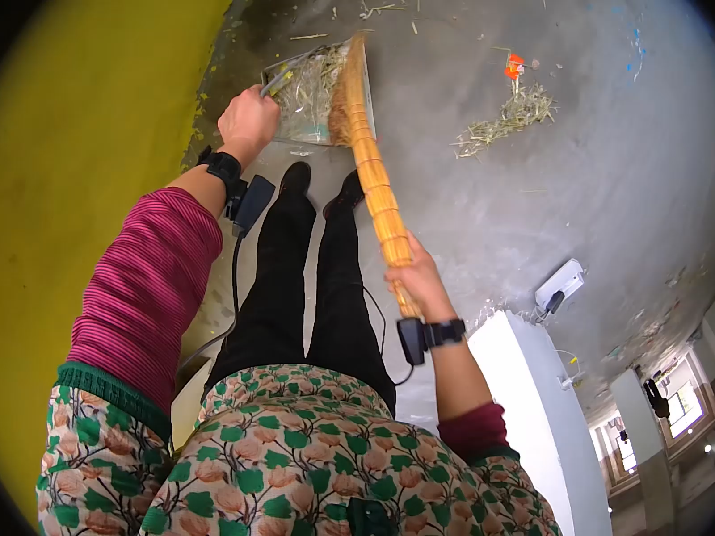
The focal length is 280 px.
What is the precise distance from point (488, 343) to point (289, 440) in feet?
4.22

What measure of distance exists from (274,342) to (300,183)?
1.844 feet

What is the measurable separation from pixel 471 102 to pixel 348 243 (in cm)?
60.5

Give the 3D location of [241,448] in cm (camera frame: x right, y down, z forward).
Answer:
(-7.5, 11.5, 13.6)

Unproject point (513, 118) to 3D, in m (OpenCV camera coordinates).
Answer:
(0.526, -0.512, 0.725)

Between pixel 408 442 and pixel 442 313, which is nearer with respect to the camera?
pixel 408 442

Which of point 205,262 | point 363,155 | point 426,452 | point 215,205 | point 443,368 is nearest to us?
point 426,452

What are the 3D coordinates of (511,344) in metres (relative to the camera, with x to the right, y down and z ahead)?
(0.702, 0.348, 1.080)

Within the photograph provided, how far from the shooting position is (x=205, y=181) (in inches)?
8.79

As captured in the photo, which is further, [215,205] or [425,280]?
[425,280]

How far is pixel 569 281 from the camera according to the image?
116.9cm

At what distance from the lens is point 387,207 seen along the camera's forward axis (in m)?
0.45

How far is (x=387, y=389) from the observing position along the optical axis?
1.546ft

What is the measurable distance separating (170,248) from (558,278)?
1541 millimetres

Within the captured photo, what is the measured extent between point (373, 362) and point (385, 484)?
1.323ft

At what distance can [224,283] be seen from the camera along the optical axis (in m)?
1.17

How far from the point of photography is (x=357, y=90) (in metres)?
0.50

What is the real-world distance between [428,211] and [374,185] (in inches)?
22.74

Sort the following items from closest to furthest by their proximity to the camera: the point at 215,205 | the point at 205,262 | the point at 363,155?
the point at 205,262
the point at 215,205
the point at 363,155

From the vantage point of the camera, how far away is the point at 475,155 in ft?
2.72

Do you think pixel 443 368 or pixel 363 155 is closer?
pixel 443 368

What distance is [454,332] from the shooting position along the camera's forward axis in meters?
0.34

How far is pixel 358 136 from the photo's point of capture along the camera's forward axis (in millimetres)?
485
